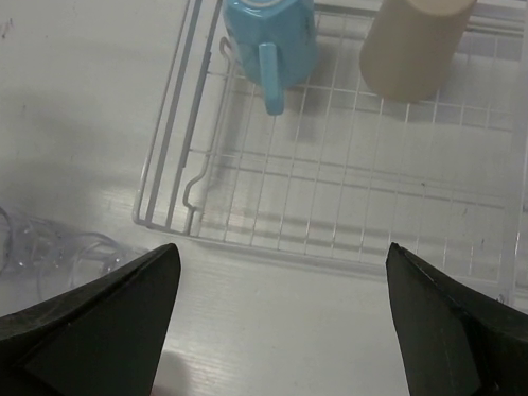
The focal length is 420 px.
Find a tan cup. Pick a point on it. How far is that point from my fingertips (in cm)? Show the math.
Where the fingertips would meet: at (280, 256), depth ≈ 14.9 cm
Tan cup: at (410, 42), depth ≈ 32.5 cm
Forward = object depth − fingertip depth = 32.5 − 14.9 = 17.6 cm
Right of the fingertips ≈ 9.5 cm
Down from the fingertips ≈ -14.5 cm
Straight-line distance = √(forward² + right² + down²) = √(17.6² + 9.5² + (-14.5)²) = 24.7 cm
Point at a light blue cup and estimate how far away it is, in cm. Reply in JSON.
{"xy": [269, 21], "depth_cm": 32.2}
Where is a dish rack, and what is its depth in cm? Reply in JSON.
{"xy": [495, 175], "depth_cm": 44.6}
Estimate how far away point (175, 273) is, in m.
0.150
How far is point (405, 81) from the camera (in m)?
0.377
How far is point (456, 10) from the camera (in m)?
0.289
